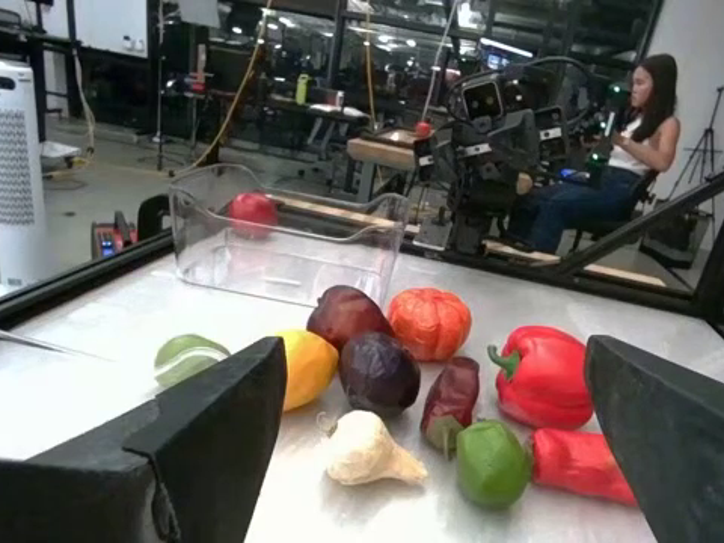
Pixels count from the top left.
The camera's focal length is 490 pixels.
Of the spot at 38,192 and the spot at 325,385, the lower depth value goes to the spot at 325,385.
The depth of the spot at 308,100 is 471 centimetres.
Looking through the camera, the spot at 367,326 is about 41 centimetres away.
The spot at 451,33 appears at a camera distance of 428 centimetres.
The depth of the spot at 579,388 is 36 centimetres.
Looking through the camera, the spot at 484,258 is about 76 centimetres away.
